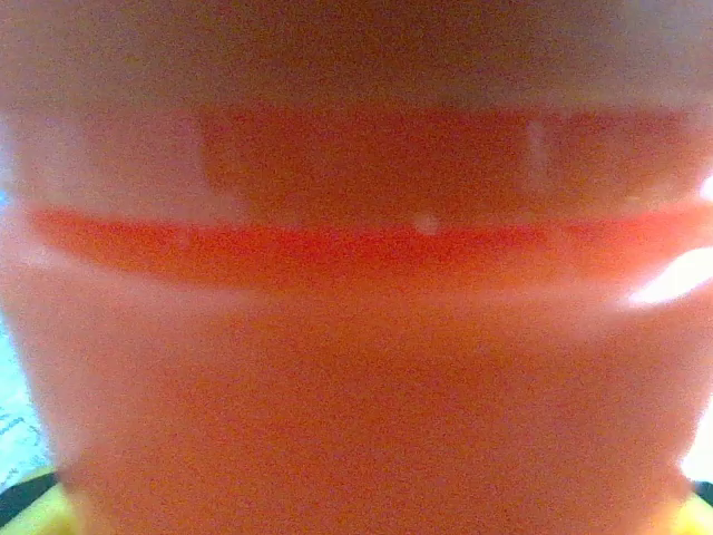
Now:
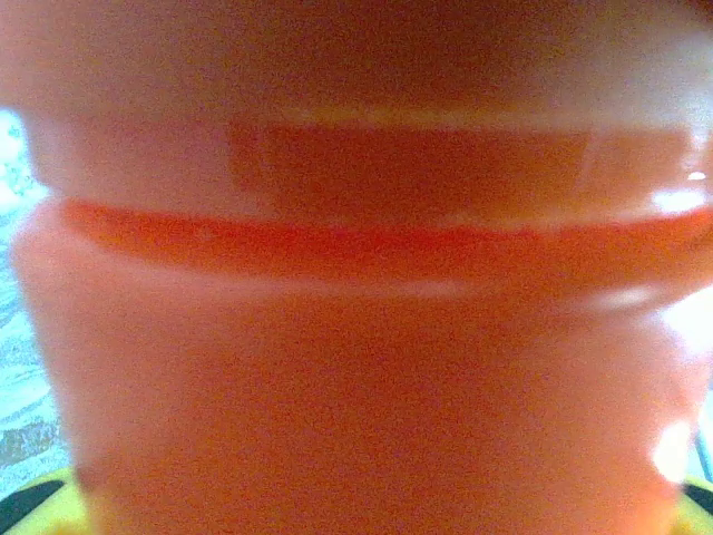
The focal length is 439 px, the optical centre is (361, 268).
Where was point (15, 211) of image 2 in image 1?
out of view
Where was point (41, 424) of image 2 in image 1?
out of view
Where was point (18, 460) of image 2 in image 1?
out of view
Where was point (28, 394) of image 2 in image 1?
out of view
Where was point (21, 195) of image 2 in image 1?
out of view
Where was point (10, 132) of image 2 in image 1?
out of view
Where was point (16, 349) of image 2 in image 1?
out of view
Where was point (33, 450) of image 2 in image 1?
out of view
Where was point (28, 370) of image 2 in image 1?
out of view
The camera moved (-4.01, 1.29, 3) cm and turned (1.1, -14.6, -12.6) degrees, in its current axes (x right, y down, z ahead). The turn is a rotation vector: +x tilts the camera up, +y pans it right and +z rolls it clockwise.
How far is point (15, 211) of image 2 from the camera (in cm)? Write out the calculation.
Same point in image 1: out of view, so can't triangulate
Estimated depth ≈ 46.2 cm
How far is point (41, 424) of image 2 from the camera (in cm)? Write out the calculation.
Same point in image 1: out of view, so can't triangulate
Estimated depth ≈ 30.6 cm
